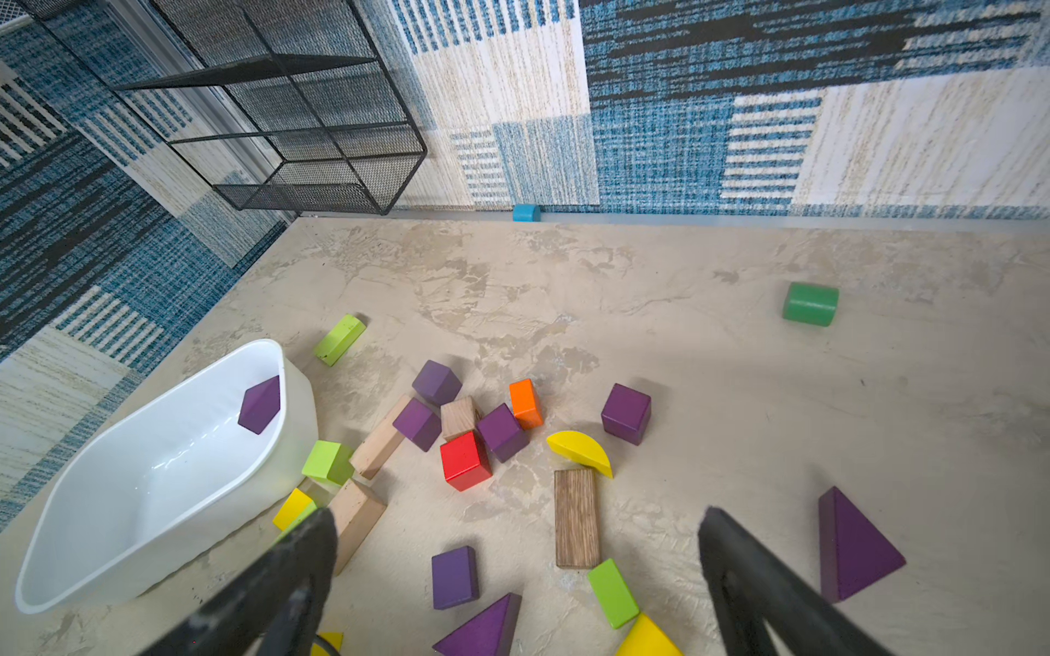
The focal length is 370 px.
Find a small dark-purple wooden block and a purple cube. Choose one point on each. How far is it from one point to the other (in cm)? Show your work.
Small dark-purple wooden block: pixel (260, 406), depth ≈ 40.7 cm
Purple cube: pixel (629, 406), depth ≈ 28.4 cm
Offset across the image ≈ 37.1 cm
Depth offset = 40.7 − 28.4 = 12.3 cm
Straight-line distance = √(offset across the image² + depth offset²) = √(37.1² + 12.3²) = 39.1 cm
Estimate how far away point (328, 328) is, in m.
0.491
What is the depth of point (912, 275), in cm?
31.0
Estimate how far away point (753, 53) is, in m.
0.323
